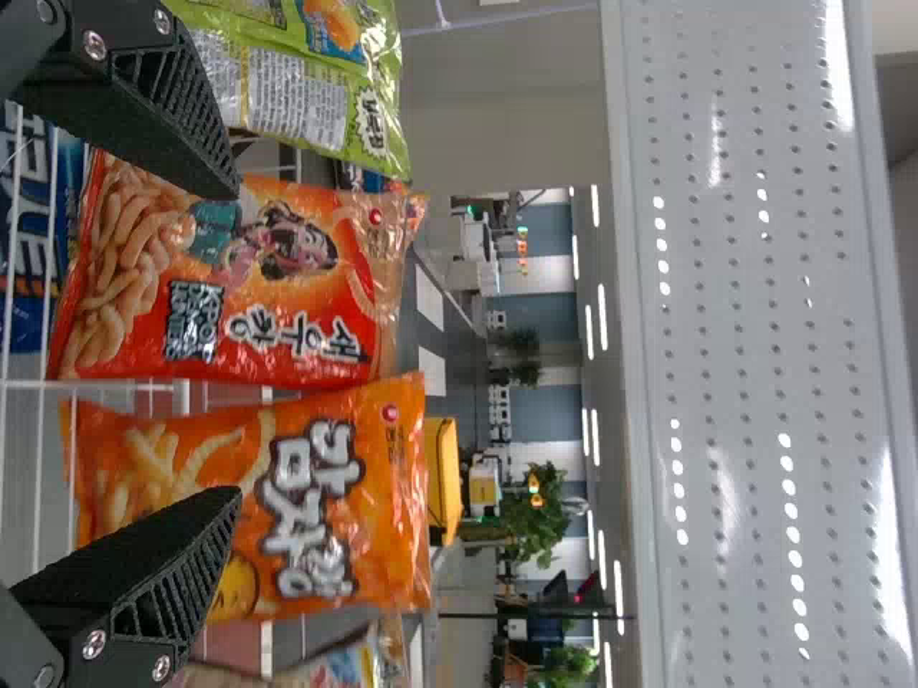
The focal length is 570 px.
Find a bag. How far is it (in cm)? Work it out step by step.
Location: (326, 466)
Opposite edges: (242, 407), (259, 619)
Span in the image = sqrt((259 - 242)^2 + (619 - 407)^2) = 213 px
True span ≈ 13.6 cm
Depth = focal length * true span / span in the image = 570 * 13.6 / 213 = 36.4 cm
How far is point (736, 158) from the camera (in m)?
0.41
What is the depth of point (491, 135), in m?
1.91
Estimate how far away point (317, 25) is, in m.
0.42
